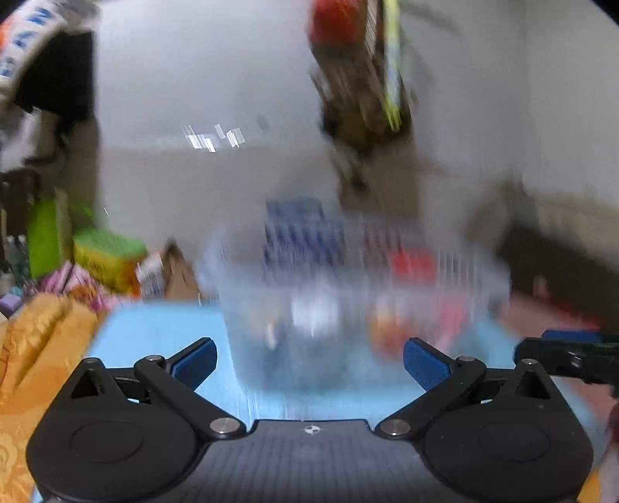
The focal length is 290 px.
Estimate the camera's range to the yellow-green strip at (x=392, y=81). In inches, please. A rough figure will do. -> About 23in
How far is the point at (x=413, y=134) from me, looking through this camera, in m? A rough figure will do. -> About 0.93m
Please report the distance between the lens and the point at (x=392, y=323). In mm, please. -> About 212mm
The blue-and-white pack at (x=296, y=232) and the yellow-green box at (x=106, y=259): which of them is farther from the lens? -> The yellow-green box
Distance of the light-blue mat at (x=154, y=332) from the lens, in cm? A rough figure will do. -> About 30cm
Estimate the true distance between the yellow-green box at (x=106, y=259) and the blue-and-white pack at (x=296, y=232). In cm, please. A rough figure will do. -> About 77cm
